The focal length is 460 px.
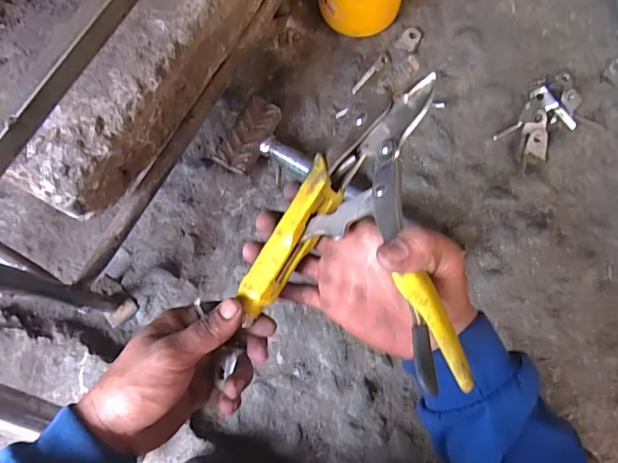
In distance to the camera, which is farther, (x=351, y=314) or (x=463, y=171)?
(x=463, y=171)

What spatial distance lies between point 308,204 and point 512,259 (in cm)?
36.9

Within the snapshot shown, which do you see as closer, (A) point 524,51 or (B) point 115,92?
(B) point 115,92

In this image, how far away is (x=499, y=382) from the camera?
286mm

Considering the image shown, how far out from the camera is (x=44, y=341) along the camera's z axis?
524 mm

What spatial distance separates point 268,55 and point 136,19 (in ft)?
0.819

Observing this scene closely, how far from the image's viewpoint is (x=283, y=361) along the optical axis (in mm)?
562

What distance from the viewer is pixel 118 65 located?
376 millimetres

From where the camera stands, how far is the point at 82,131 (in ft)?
1.197

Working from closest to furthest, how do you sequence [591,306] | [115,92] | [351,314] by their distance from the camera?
[351,314]
[115,92]
[591,306]

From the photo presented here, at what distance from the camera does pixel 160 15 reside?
0.390 m

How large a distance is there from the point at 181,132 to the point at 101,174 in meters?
0.125

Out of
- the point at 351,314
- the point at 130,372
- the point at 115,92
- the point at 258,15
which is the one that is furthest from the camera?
the point at 258,15

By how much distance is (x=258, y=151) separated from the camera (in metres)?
0.570

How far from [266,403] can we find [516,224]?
14.99 inches

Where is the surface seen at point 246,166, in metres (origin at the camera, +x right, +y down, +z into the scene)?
(-0.078, -0.081, 0.564)

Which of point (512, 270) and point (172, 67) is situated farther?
point (512, 270)

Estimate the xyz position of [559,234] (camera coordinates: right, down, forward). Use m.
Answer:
(0.313, 0.004, 0.581)

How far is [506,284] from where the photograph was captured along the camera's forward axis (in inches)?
22.48

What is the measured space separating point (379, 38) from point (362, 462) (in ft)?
1.751

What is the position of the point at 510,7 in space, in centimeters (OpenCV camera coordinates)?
(26.6, -29.6, 61.3)

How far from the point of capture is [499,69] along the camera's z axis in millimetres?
604

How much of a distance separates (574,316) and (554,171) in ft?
0.601
